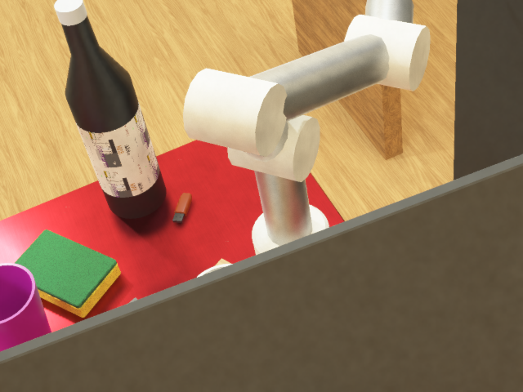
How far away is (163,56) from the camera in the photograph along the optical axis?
9.454 ft

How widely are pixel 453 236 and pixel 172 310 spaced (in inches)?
6.94

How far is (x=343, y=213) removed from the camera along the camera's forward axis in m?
2.364

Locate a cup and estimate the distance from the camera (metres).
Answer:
(13, 300), 1.035 metres

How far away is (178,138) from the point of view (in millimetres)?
2630

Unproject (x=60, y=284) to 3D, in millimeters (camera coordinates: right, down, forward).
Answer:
(-231, 102, 1076)

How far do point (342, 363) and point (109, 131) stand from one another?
519 millimetres

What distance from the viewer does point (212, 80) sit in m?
0.850

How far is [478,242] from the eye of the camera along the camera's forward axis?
0.579 metres

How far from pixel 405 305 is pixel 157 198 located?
60.7 centimetres

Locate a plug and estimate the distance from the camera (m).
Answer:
(182, 207), 1.151 m

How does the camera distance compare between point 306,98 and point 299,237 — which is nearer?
point 306,98

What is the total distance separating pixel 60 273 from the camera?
108.7 cm

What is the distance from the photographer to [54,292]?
1.069 meters

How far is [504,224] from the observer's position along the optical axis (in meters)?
0.576

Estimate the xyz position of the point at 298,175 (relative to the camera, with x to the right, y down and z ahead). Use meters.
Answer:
(0.038, -0.021, 0.949)

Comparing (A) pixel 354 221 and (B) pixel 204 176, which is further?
(B) pixel 204 176

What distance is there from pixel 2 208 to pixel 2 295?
157.6cm

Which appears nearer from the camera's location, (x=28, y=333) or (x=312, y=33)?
(x=28, y=333)
